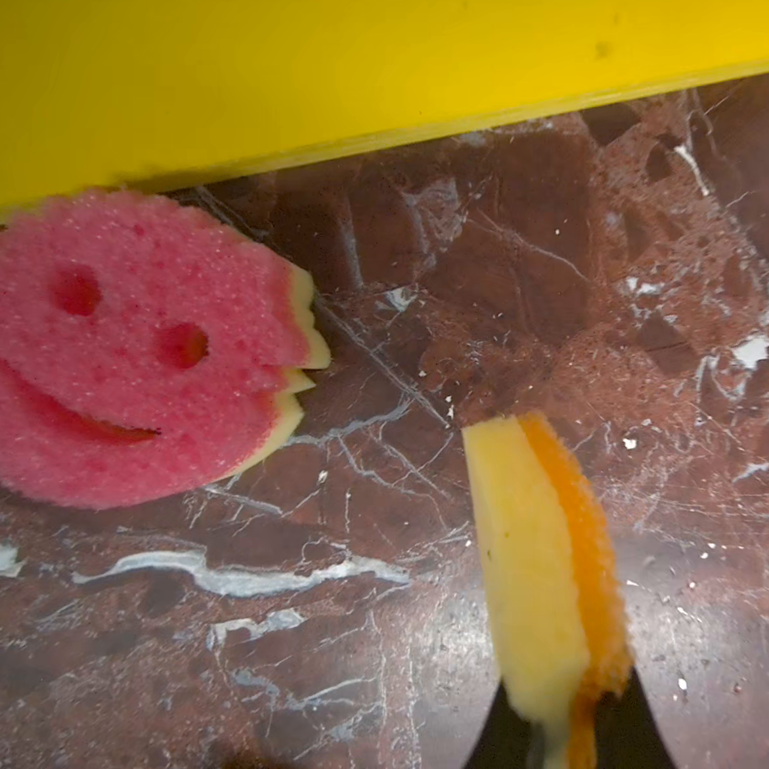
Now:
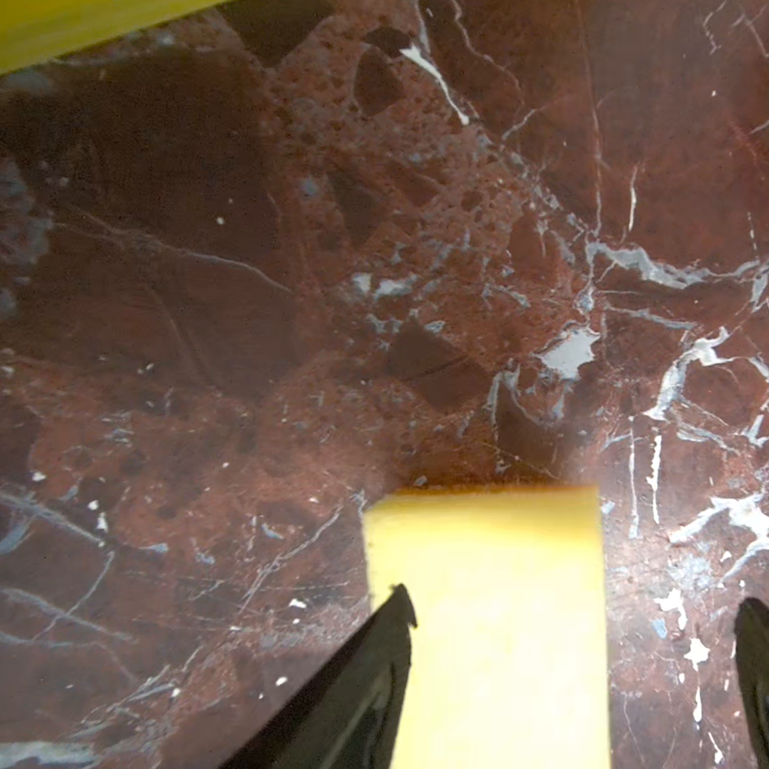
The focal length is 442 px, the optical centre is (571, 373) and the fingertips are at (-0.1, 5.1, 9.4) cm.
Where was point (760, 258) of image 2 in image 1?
out of view
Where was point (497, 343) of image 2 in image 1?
[707, 336]
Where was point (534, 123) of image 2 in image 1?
[746, 200]
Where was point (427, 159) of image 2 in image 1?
[680, 213]
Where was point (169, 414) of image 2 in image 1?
[504, 347]
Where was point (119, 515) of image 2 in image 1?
[461, 408]
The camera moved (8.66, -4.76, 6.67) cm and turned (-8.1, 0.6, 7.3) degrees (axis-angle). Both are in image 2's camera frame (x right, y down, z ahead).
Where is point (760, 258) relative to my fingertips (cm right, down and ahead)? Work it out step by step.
Same point in image 1: out of view, so can't triangulate
Estimated depth ≈ 16.7 cm
Right of the camera ≈ 7.1 cm
Down from the camera ≈ -4.1 cm
Offset = (right, down, depth) - fingertips = (7.1, -4.1, 16.7) - (-0.1, 5.1, 9.4) = (7.2, -9.2, 7.3) cm
Between the fingers? no
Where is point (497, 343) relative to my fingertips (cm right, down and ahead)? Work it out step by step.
Same point in image 1: (707, 336)
Lens distortion: small
Without the rotation = (707, 336) rotated by (8.1, -0.6, -7.3) degrees = (695, 255)
Disparity in x = 695 - 497 = 198 px
Pixels from centre = 695 - 571 = 124 px
Depth = (focal length × move right - pixels from centre × move ahead) / disparity = (442 × 8.66 - 124 × 6.67) / 198 = (3827.72 - 827.08) / 198 = 3000.64 / 198 = 15.2 cm
Right of the camera = (x - centre x) × depth / focal length = (497 - 571) × 15.2 / 442 = -2.5 cm
Down from the camera = (y - centre y) × depth / focal length = (343 - 373) × 15.2 / 442 = -1.0 cm
Offset = (right, down, depth) - fingertips = (-2.5, -1.0, 15.2) - (-0.1, 5.1, 9.4) = (-2.4, -6.1, 5.8) cm
Between the fingers? no
